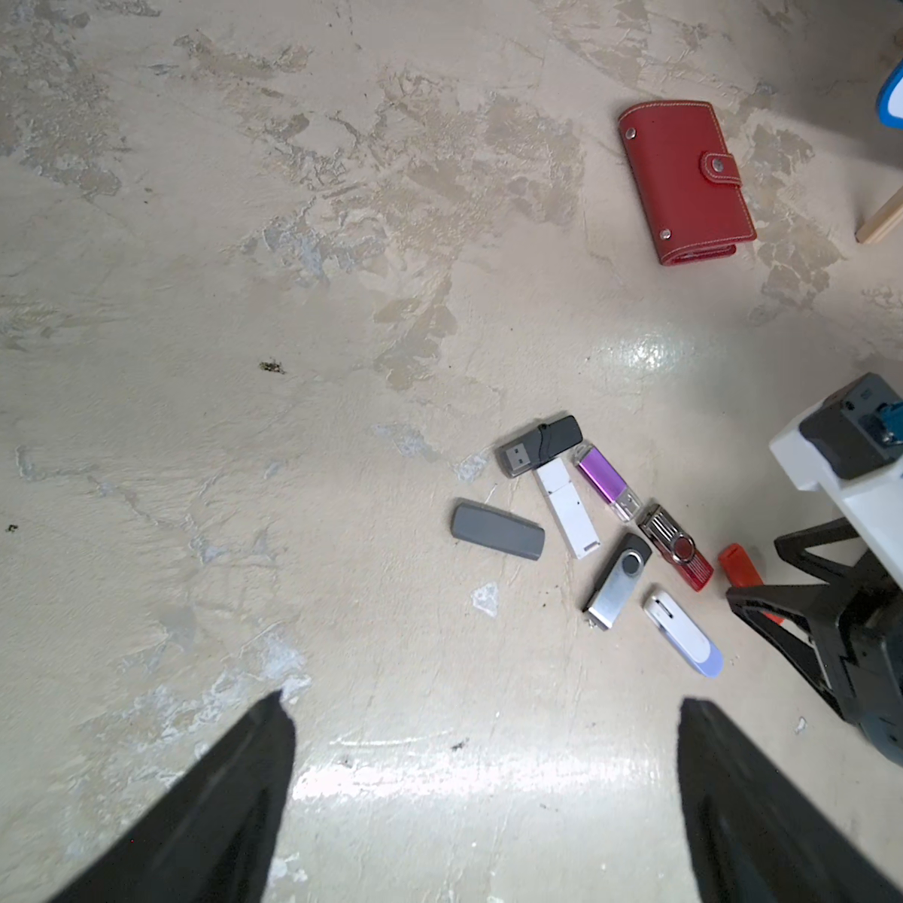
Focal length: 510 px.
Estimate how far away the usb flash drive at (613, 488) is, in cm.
30.5
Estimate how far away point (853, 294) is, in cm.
40.4
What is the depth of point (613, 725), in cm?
29.3
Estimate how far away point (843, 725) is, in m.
0.337
